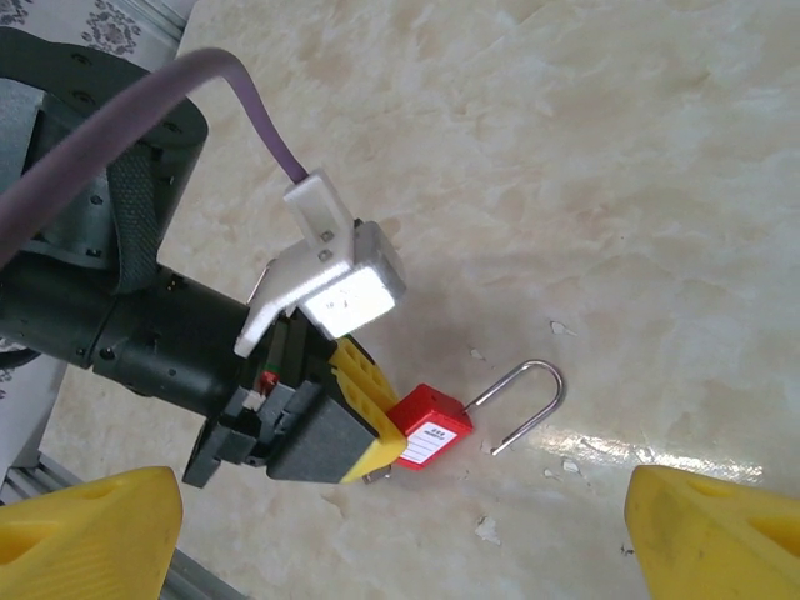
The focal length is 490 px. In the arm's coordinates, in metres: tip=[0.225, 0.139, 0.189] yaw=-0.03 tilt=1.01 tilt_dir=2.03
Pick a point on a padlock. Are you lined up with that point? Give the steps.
Padlock: at (434, 421)
Spot straight below the gripper: (631, 500)
Offset right in the picture ≈ -0.084 m
Offset up in the picture ≈ 0.040 m
Picture right, in the arm's axes = (cos(yaw), sin(yaw)) = (cos(-0.03), sin(-0.03)) = (1.000, -0.030)
Picture up, in the arm's axes = (-sin(yaw), cos(yaw)) = (0.030, 1.000)
Move = offset right · picture right + offset up · picture up = -0.084 · (1.000, -0.030) + 0.040 · (0.030, 1.000) = (-0.083, 0.043) m
Target = tip + move = (0.225, 0.139) + (-0.083, 0.043) = (0.142, 0.182) m
Length of the move = √((-0.083)² + 0.043²) = 0.093 m
Lined up (within 0.02 m)? 0.093 ≥ 0.02, so no
